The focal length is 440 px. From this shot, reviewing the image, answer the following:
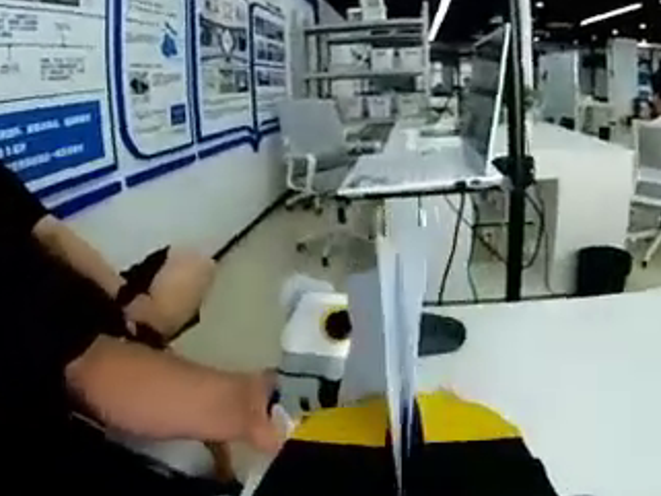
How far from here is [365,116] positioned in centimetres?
487.3

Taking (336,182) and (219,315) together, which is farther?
(336,182)

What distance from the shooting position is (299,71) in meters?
4.709

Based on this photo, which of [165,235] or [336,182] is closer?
[165,235]

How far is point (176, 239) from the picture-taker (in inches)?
92.40

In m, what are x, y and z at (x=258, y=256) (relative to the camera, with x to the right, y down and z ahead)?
(-0.497, 0.061, 2.969)

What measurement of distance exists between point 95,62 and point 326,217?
2381 mm

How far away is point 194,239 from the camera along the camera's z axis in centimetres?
255.8

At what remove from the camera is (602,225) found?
1.734 meters

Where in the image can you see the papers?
(396,315)

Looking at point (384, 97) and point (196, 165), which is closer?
point (196, 165)

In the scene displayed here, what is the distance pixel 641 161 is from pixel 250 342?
223.9cm

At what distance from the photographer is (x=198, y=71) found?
8.128 ft

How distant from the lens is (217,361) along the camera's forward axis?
1.834 metres

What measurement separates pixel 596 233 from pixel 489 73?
4.916 feet

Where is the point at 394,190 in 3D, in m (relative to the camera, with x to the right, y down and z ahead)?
(0.099, -0.090, 0.668)

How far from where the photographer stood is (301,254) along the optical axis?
2.924 m

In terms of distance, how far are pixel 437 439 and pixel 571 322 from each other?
0.480 metres
